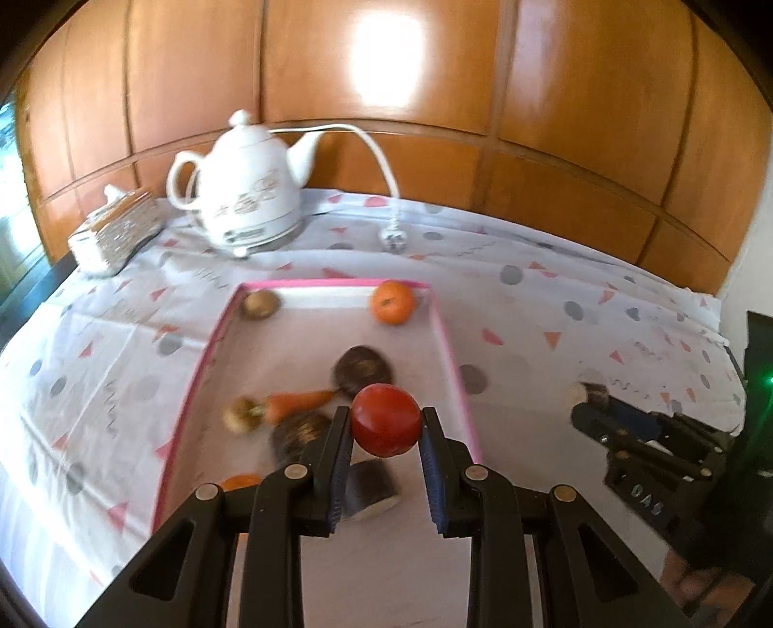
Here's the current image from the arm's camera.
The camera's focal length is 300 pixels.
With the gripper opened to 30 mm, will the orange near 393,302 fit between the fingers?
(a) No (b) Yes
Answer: a
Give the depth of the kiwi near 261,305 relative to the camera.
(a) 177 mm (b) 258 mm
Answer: b
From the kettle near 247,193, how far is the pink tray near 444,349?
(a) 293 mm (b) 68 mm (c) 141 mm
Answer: a
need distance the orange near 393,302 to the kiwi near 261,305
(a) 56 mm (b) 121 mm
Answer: b
